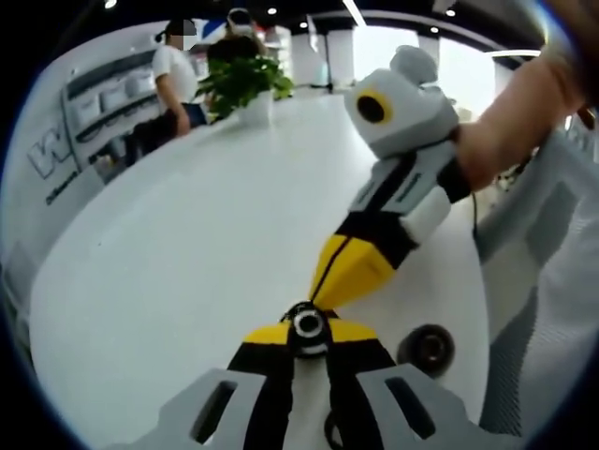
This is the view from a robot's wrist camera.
Input: From the camera, how far is the small wheel at pixel 307,322 (cm)? Just the number.
Output: 12.3
Input: Estimate how far from the lens the spot at 356,63 is. Measure in cm. Just the number.
Output: 300.0
Input: How far does the spot at 396,154 lie from the point of view of this shot (cm)? Just the number.
Output: 14.0
Input: Need to know if the spot at 299,205 is further from the camera than the spot at 283,89. Return a boolean.
Output: False
Input: Estimate how far the small wheel at pixel 307,322 lies from the spot at 255,244 in the physical scene. Measure in cm. Just the number.
Output: 11.2
